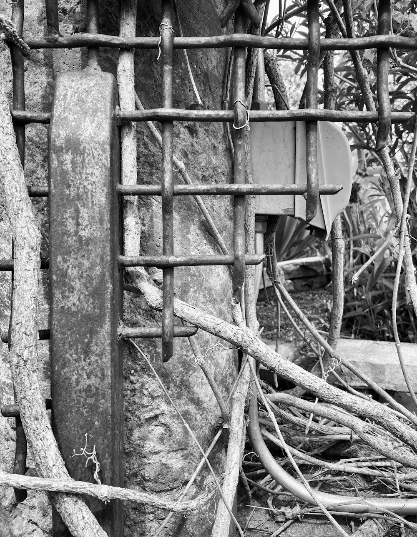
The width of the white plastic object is 0.145 metres.
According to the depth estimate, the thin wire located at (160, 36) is 0.653 metres from the camera.
